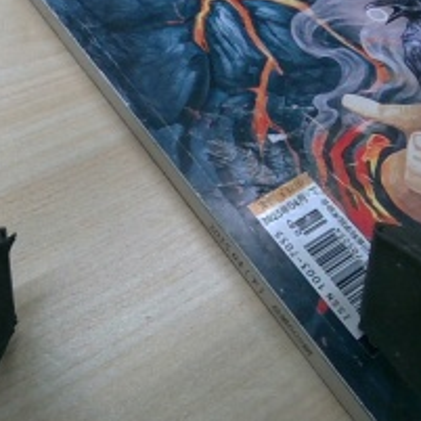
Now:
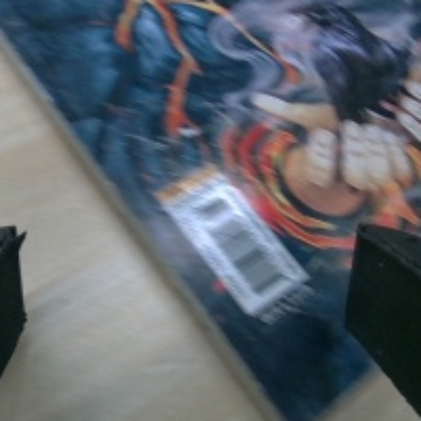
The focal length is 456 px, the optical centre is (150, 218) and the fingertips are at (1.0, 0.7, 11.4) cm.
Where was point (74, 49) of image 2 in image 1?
[150, 51]
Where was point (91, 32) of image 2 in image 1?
[166, 32]
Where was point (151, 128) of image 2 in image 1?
[237, 134]
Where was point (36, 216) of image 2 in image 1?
[118, 228]
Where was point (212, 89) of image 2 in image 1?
[297, 90]
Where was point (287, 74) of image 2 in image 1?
[377, 72]
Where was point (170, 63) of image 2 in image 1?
[251, 64]
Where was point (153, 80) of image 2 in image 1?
[235, 82]
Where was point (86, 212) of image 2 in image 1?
[169, 223]
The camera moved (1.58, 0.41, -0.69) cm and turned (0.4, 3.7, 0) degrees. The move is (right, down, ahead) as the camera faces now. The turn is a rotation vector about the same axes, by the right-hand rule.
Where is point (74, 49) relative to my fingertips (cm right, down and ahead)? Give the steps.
In image 1: (150, 51)
Lens distortion: small
Without the rotation = (150, 51) rotated by (-0.4, -3.7, 0) degrees = (121, 54)
Disparity in x = 121 − 74 = 47 px
Pixels from centre = 121 − 150 = -29 px
Depth = (focal length × move right − pixels from centre × move ahead) ÷ disparity = (456 × 1.58 − (-29) × (-0.69)) ÷ 47 = (720.48 − 20.01) ÷ 47 = 700.47 ÷ 47 = 14.9 cm
Right of the camera = (x − centre x) × depth ÷ focal length = (74 − 150) × 14.9 ÷ 456 = -2.5 cm
Down from the camera = (y − centre y) × depth ÷ focal length = (49 − 218) × 14.9 ÷ 456 = -5.5 cm
From the fingertips = (right, down, depth) − fingertips = (-2.5, -5.5, 14.9) − (1.0, 0.7, 11.4) = (-3.5, -6.2, 3.5) cm
Would the fingertips close on that exact spot? no
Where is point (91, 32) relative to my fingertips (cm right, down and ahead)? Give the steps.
In image 1: (166, 32)
Lens distortion: small
Without the rotation = (166, 32) rotated by (-0.4, -3.7, 0) degrees = (137, 36)
Disparity in x = 137 − 91 = 46 px
Pixels from centre = 137 − 150 = -13 px
Depth = (focal length × move right − pixels from centre × move ahead) ÷ disparity = (456 × 1.58 − (-13) × (-0.69)) ÷ 46 = (720.48 − 8.97) ÷ 46 = 711.51 ÷ 46 = 15.5 cm
Right of the camera = (x − centre x) × depth ÷ focal length = (91 − 150) × 15.5 ÷ 456 = -2.0 cm
Down from the camera = (y − centre y) × depth ÷ focal length = (32 − 218) × 15.5 ÷ 456 = -6.3 cm
From the fingertips = (right, down, depth) − fingertips = (-2.0, -6.3, 15.5) − (1.0, 0.7, 11.4) = (-3.0, -7.0, 4.1) cm
Would the fingertips close on that exact spot? no
